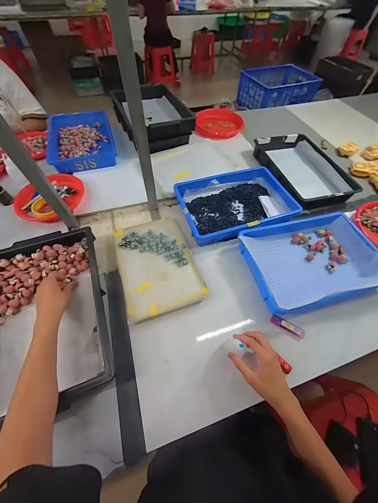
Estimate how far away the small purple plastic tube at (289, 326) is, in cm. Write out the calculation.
Edges: (271, 317), (304, 336)
Real size ≈ 9.2 cm
Apparent size = √((304 − 271)² + (336 − 317)²) = 38 px
Focal length ≈ 190 px
Distance = focal length × real size ÷ apparent size = 190 × 9.2 ÷ 38 = 46.0 cm
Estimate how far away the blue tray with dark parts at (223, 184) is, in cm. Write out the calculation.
Edges: (186, 220), (292, 197)
Real size ≈ 36.8 cm
Apparent size = √((292 − 186)² + (220 − 197)²) = 108 px
Distance = focal length × real size ÷ apparent size = 190 × 36.8 ÷ 108 = 64.7 cm
